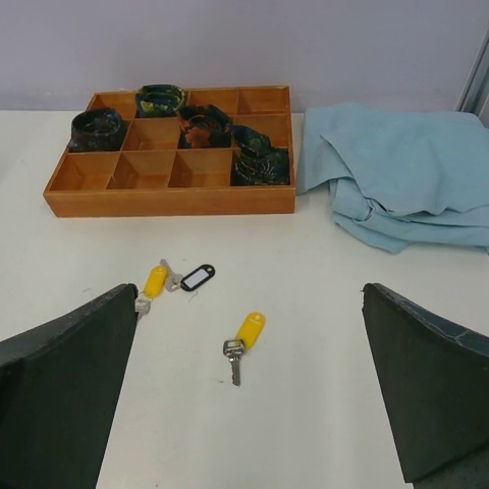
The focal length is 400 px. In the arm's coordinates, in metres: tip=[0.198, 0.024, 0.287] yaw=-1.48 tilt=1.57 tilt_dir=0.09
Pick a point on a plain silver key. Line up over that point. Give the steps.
Plain silver key: at (232, 346)
Going straight down, the gripper lands at: (268, 454)
Error right in the image ≈ -0.035 m
Error up in the image ≈ 0.107 m
Image right, in the arm's axes = (cos(yaw), sin(yaw)) = (cos(-1.48), sin(-1.48)) = (0.091, -0.996)
Image up, in the arm's axes = (-sin(yaw), cos(yaw)) = (0.996, 0.091)
Move = error right * image right + error up * image up = -0.035 * (0.091, -0.996) + 0.107 * (0.996, 0.091) = (0.103, 0.045) m
Goal = tip + move = (0.198, 0.024) + (0.103, 0.045) = (0.301, 0.069) m
Distance to move = sqrt(0.103^2 + 0.045^2) = 0.112 m
Already lined up (within 0.02 m)? 0.112 >= 0.02, so no
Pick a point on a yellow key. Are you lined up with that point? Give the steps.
Yellow key: at (253, 325)
Going straight down, the gripper lands at: (268, 454)
Error right in the image ≈ -0.013 m
Error up in the image ≈ 0.132 m
Image right, in the arm's axes = (cos(yaw), sin(yaw)) = (cos(-1.48), sin(-1.48)) = (0.091, -0.996)
Image up, in the arm's axes = (-sin(yaw), cos(yaw)) = (0.996, 0.091)
Move = error right * image right + error up * image up = -0.013 * (0.091, -0.996) + 0.132 * (0.996, 0.091) = (0.130, 0.025) m
Goal = tip + move = (0.198, 0.024) + (0.130, 0.025) = (0.328, 0.049) m
Distance to move = sqrt(0.130^2 + 0.025^2) = 0.132 m
Lined up (within 0.02 m)? 0.132 >= 0.02, so no
